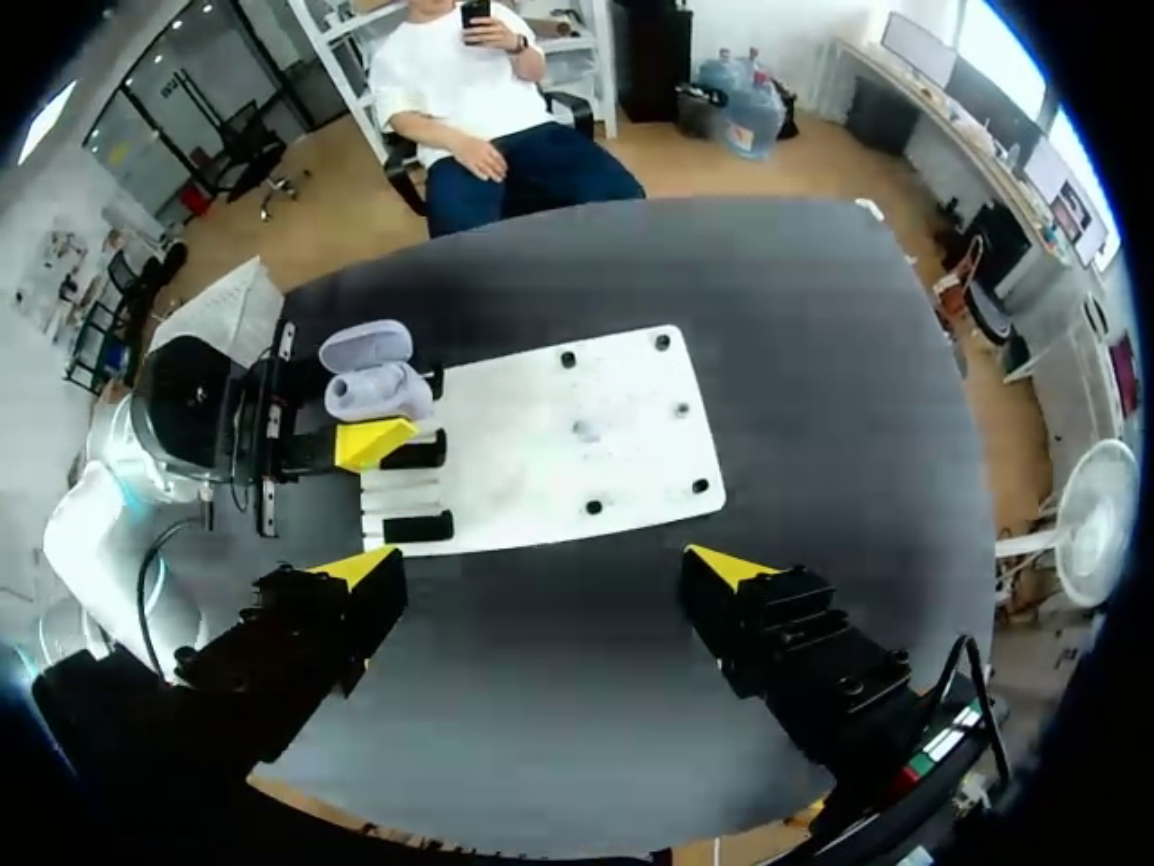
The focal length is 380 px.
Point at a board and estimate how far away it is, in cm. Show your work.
Position in the image: (577, 462)
Edges: (439, 467), (705, 416)
Size in pixels = √((705 - 439)² + (467 - 416)²) = 271 px
True size ≈ 21.8 cm
Depth = focal length · true size / size in pixels = 380 · 21.8 / 271 = 30.6 cm
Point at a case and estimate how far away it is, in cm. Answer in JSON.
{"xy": [375, 376], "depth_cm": 16.0}
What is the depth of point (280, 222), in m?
1.790
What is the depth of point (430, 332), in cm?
35.7
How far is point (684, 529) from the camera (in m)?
0.268
